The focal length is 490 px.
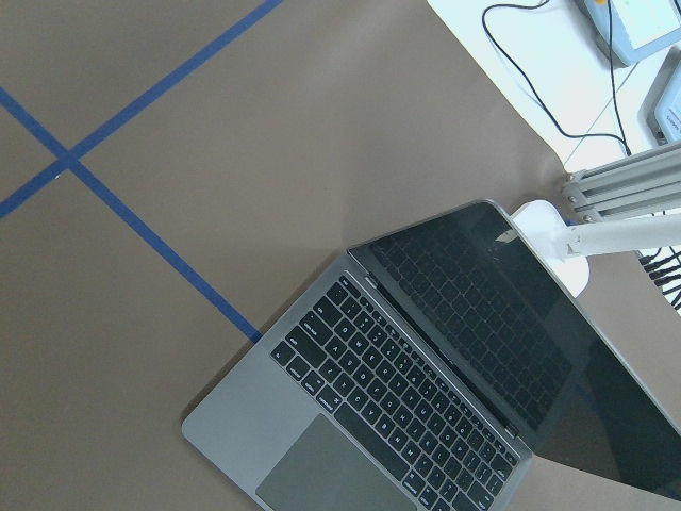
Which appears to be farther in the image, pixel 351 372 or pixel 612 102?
pixel 612 102

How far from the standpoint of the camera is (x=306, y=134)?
0.482m

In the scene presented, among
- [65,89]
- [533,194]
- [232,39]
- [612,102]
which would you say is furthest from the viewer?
[612,102]

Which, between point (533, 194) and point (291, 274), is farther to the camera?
point (533, 194)

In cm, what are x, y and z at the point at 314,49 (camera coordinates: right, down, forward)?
(-2.6, -21.0, 49.7)

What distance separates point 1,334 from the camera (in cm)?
36.9

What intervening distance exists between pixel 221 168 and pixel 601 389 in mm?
355

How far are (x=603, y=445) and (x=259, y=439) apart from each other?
0.292 meters

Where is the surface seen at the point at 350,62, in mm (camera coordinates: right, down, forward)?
(10, -202, 511)

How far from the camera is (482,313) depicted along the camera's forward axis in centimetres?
39.0

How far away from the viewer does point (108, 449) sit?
385 mm

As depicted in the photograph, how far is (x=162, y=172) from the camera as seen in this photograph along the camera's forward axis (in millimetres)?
427

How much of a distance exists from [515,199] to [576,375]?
258 mm

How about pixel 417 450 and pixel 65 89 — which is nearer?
pixel 65 89

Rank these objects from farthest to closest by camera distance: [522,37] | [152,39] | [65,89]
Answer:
[522,37], [152,39], [65,89]

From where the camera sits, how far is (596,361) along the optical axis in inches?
13.13

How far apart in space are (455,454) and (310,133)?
349 millimetres

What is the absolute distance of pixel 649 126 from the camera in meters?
0.838

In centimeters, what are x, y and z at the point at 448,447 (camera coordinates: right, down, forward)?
(10.7, 18.9, 49.1)

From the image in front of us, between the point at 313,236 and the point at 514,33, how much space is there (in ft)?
1.681

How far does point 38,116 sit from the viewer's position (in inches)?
15.63

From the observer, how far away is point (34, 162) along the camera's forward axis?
39.2cm

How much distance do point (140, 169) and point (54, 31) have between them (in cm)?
13.3
